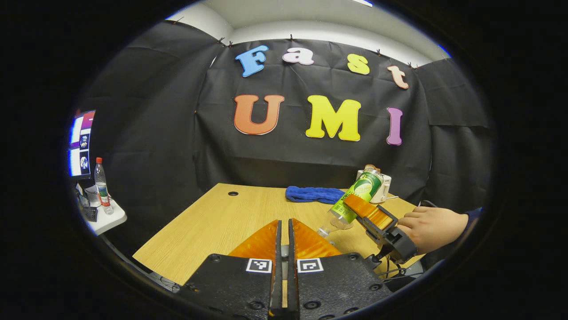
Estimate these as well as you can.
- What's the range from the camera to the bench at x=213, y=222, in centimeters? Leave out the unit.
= 38.9
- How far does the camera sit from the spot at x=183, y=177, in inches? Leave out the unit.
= 27.1
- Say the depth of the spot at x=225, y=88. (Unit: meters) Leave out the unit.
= 0.755
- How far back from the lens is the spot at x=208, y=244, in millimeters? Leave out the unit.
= 274
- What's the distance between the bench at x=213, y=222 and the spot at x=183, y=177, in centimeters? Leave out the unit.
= 49.1
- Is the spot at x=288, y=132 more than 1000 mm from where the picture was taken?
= No.
